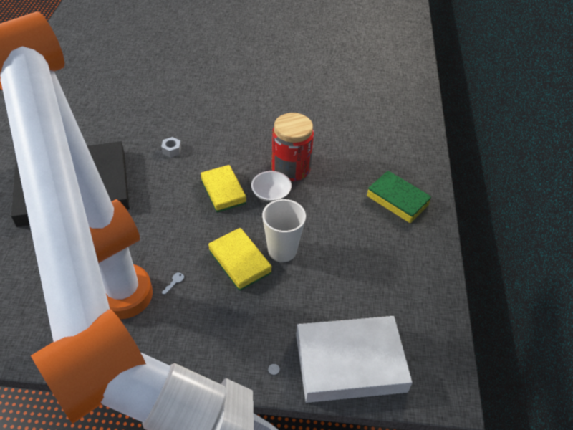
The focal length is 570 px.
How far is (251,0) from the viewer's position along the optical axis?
1701 millimetres

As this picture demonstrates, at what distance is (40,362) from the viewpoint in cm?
51.7

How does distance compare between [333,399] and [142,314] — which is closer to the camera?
[333,399]

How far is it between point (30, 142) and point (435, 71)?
113.4 cm

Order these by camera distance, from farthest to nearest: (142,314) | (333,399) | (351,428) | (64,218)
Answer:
(351,428)
(142,314)
(333,399)
(64,218)

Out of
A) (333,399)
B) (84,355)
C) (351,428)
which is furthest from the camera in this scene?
(351,428)

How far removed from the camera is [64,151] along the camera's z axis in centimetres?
65.3

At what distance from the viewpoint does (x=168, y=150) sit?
1.243m

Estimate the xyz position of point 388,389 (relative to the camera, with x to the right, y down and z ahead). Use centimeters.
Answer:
(16.1, 27.6, 90.5)

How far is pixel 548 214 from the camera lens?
3.121 ft

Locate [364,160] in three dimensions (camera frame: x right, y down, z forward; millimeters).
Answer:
(174, -122, 1272)

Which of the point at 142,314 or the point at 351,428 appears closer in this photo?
the point at 142,314

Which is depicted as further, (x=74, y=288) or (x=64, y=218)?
(x=64, y=218)

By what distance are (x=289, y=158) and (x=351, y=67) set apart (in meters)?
0.460

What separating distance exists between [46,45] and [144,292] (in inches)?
17.44

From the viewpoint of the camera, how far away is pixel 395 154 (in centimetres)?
128.8

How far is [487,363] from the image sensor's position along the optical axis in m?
1.180

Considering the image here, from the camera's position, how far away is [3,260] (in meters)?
1.064

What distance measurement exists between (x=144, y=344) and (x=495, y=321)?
689mm

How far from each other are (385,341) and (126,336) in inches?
20.37

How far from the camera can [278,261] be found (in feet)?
3.551

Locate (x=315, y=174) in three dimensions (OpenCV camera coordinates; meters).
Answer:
(0.063, -0.087, 1.238)

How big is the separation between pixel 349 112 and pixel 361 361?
66.9 centimetres
